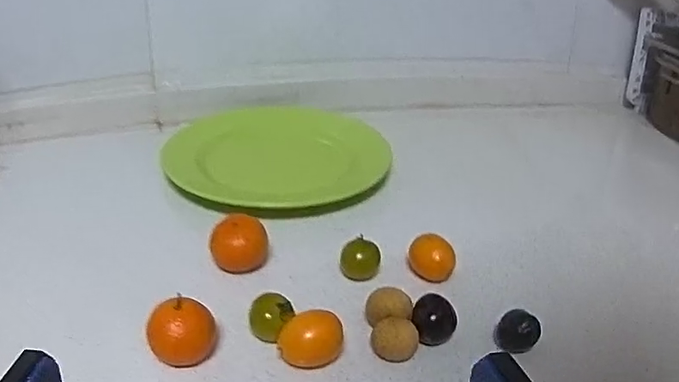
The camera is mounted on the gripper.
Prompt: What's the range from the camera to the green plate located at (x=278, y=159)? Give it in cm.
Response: 51cm

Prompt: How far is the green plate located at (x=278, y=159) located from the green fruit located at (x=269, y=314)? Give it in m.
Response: 0.24m

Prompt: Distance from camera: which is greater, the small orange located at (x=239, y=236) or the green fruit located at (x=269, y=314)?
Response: the small orange

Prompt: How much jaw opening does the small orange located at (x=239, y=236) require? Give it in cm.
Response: 4cm

